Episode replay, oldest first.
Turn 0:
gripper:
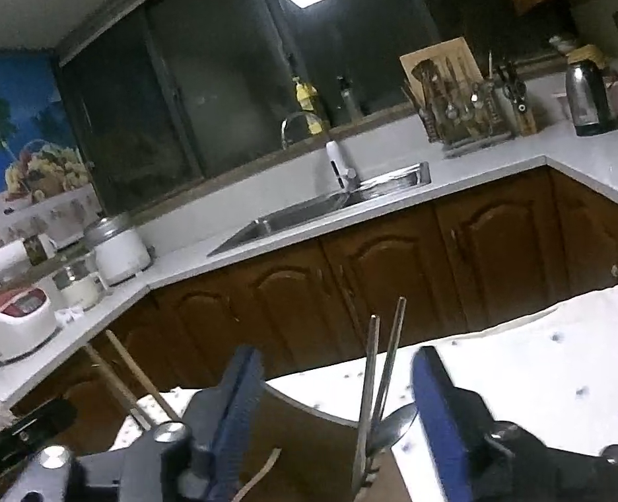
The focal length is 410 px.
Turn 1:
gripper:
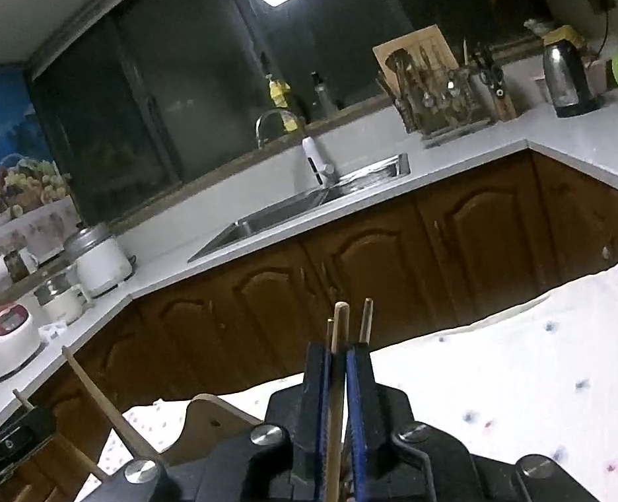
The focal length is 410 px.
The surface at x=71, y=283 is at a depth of one hundred forty-eight centimetres.
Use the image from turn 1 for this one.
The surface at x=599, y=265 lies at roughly seventy-two centimetres from the camera.
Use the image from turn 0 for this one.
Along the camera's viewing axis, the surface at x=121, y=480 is six centimetres out.
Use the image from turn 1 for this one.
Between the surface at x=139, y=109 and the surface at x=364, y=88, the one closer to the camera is the surface at x=364, y=88.
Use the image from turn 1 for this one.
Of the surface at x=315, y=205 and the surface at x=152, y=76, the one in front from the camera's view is the surface at x=315, y=205.
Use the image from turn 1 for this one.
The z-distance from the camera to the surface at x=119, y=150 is two hundred five centimetres.
